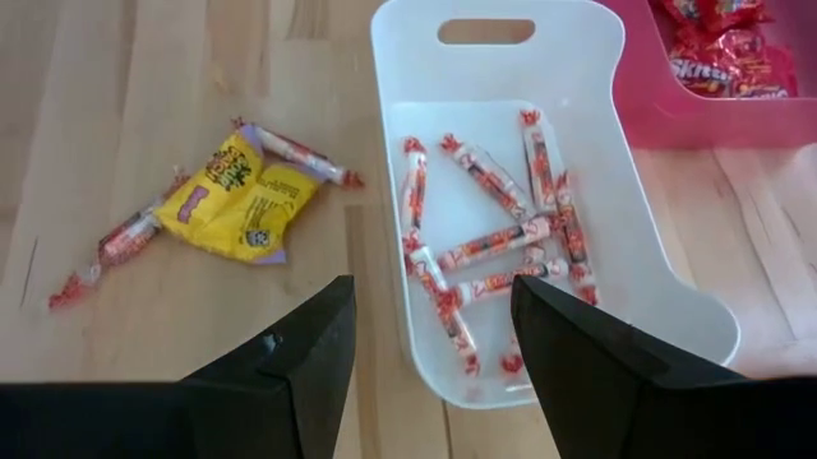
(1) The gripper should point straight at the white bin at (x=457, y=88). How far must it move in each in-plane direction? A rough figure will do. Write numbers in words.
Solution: right by one inch, up by two inches
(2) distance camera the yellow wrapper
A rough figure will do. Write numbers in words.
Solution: nine inches
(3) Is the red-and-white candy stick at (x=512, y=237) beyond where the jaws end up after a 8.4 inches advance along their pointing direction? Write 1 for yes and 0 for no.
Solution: 0
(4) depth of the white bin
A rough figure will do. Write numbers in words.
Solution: eleven inches
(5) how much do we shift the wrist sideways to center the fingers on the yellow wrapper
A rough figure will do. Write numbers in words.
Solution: left by four inches
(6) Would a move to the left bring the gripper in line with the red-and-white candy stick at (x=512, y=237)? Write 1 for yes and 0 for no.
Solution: 0
